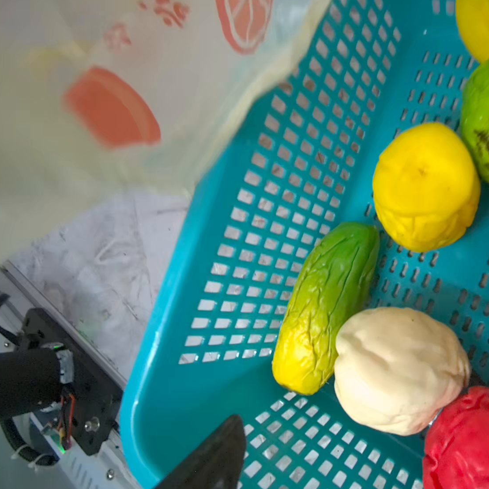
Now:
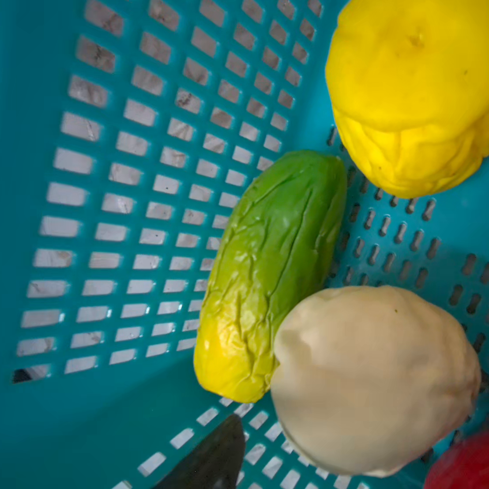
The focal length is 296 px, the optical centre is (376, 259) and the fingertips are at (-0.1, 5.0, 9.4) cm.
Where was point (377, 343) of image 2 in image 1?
[402, 337]
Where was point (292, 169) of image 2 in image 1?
[346, 234]
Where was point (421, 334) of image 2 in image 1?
[429, 334]
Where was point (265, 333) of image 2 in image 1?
[326, 340]
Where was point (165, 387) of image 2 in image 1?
[251, 382]
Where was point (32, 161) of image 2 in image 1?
[215, 233]
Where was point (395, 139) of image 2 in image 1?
[412, 221]
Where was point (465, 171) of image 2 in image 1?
[455, 235]
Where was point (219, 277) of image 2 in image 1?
[297, 302]
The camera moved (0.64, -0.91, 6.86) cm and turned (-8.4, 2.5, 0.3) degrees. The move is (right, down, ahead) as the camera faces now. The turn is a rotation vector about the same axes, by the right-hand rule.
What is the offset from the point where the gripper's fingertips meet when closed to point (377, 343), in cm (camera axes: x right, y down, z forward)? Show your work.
Same point in image 1: (402, 337)
Lens distortion: small
Corrected for the turn = (402, 337) rotated by (8.4, -2.5, -0.3) degrees = (389, 292)
Parallax in y = 292 - 343 = -51 px
Pixels from centre = 292 - 259 = 33 px
Depth = (focal length × move down - pixels from centre × move ahead) / parallax = (296 × (-0.91) - 33 × 6.86) / (-51) = (-269.36 - 226.38) / (-51) = -495.74 / (-51) = 9.7 cm
Right of the camera ≈ 0.0 cm
Down from the camera ≈ 2.6 cm
Offset = (right, down, depth) - fingertips = (0.0, 2.6, 9.7) - (-0.1, 5.0, 9.4) = (0.1, -2.4, 0.3) cm
Is that point where the fingertips would close? no
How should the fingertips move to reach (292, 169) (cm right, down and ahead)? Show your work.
Same point in image 1: (346, 234)
Lens distortion: small
Corrected for the turn = (346, 234) rotated by (8.4, -2.5, -0.3) degrees = (332, 189)
Parallax in x = 332 - 292 = 40 px
Pixels from centre = 332 - 376 = -44 px
Depth = (focal length × move right - pixels from centre × move ahead) / parallax = (296 × 0.64 - (-44) × 6.86) / 40 = (189.44 - (-301.84)) / 40 = 491.28 / 40 = 12.3 cm
Right of the camera ≈ -3.5 cm
Down from the camera ≈ -3.5 cm
Offset = (right, down, depth) - fingertips = (-3.5, -3.5, 12.3) - (-0.1, 5.0, 9.4) = (-3.4, -8.5, 2.9) cm
Is that point where the fingertips would close? no
